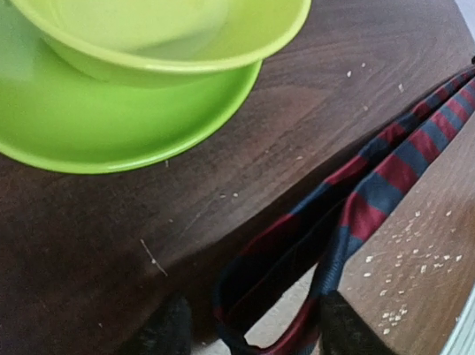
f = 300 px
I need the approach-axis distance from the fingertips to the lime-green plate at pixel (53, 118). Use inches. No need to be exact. Approximately 1 inch
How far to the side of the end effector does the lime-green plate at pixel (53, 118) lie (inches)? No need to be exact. Left by 3 inches
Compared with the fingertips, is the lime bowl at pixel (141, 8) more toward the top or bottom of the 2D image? Top
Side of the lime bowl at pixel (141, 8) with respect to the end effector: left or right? Left
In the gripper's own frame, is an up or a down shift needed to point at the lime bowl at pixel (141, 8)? Up
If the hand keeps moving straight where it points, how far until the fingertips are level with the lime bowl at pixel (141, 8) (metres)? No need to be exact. Approximately 0.06 metres
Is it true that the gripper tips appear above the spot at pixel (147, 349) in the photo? Yes
